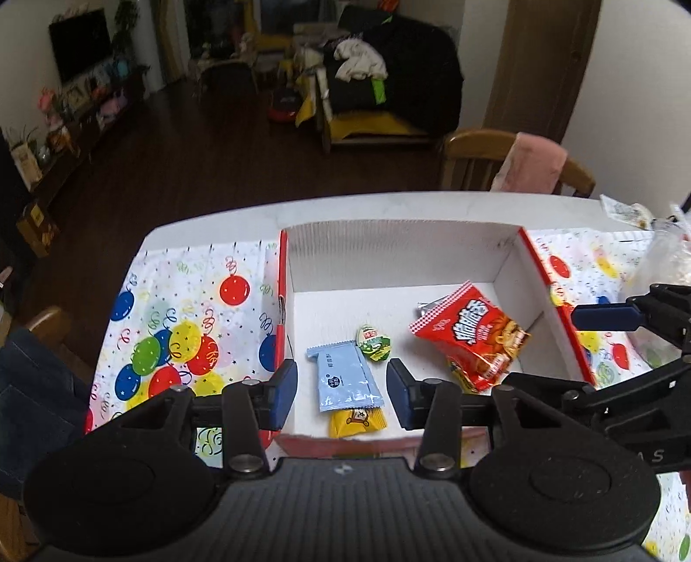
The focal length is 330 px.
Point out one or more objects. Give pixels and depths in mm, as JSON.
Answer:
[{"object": "blue packet", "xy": [343, 375], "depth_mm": 312}, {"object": "table", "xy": [206, 224], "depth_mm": 488}, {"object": "small green snack", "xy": [374, 342], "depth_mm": 348}, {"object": "white box", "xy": [402, 259], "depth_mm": 380}]

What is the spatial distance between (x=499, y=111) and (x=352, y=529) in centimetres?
248.6

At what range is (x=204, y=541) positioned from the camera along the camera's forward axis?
0.117ft

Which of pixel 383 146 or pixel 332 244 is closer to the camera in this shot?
pixel 332 244

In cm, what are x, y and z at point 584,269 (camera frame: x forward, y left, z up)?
(45.0, -40.8, 2.2)

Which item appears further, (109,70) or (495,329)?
(109,70)

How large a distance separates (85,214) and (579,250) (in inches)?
98.33

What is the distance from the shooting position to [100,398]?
0.299 m

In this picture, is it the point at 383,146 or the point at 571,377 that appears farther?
the point at 383,146

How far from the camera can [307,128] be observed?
222.1 cm

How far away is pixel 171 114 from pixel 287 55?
1.709m

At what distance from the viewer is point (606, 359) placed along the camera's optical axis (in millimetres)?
343

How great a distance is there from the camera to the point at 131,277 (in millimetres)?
417

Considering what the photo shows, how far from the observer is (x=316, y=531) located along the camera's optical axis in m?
0.041

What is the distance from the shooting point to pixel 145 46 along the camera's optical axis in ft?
8.981

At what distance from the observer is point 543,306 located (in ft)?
0.996

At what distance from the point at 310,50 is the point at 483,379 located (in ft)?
8.269

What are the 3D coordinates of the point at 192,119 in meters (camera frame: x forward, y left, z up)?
(2.474, 1.385, 1.475)
